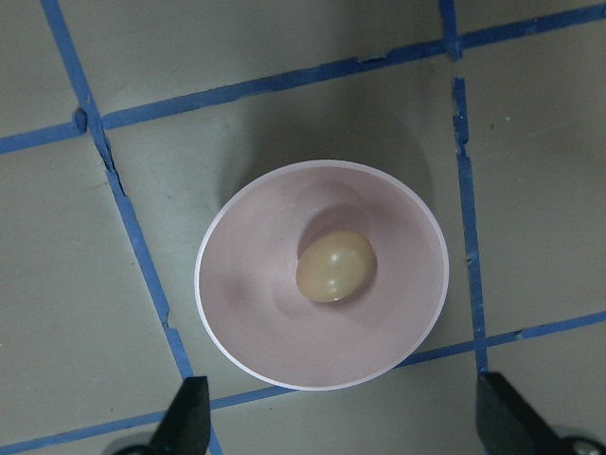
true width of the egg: 56 mm
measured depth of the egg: 290 mm
